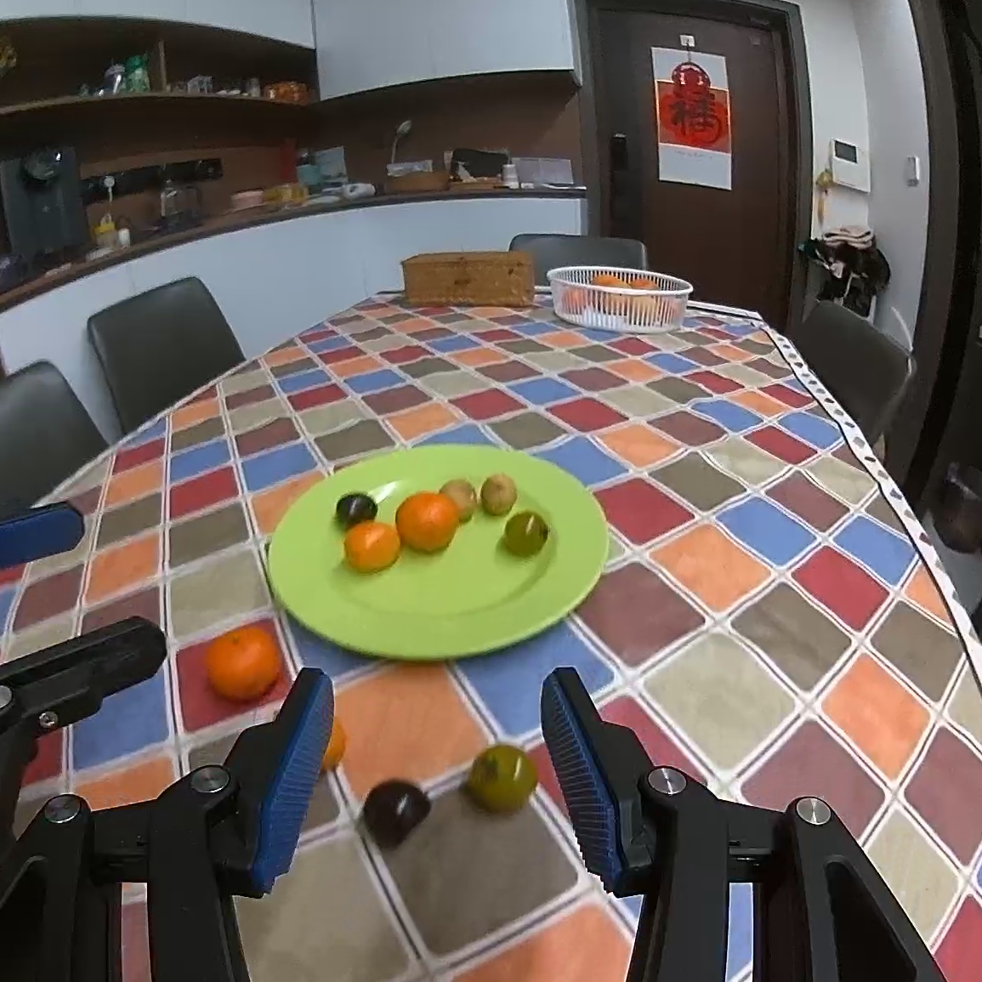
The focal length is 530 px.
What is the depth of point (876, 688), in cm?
21.6
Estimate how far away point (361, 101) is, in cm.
159.6
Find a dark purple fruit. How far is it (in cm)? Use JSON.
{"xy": [394, 809], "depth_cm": 18.8}
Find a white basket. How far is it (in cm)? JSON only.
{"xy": [582, 303], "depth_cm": 75.1}
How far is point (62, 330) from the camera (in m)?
0.838
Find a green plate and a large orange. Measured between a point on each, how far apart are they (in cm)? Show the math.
Green plate: pixel (469, 598), depth: about 30.4 cm
Large orange: pixel (427, 518), depth: about 32.3 cm
Offset in the image plane: about 5.4 cm
Depth offset = 32.3 - 30.4 = 1.9 cm
Total distance = sqrt(offset in the image plane^2 + depth offset^2) = sqrt(5.4^2 + 1.9^2) = 5.7 cm
